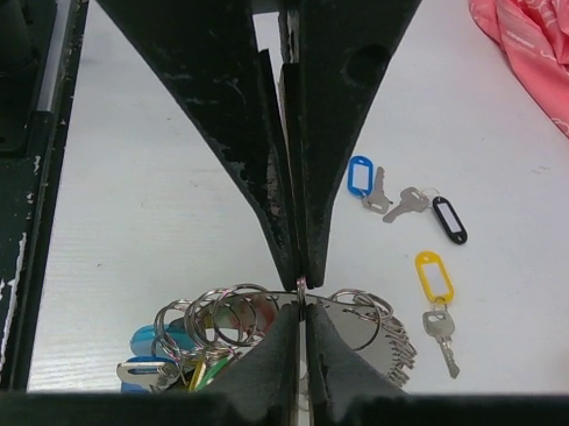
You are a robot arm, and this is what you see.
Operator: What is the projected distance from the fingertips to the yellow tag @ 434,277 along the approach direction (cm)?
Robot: 14.0
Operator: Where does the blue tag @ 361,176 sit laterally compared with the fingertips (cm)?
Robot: right: 4.9
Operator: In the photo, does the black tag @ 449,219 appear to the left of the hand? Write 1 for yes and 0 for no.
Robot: 0
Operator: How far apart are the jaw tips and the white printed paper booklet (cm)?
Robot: not in the image
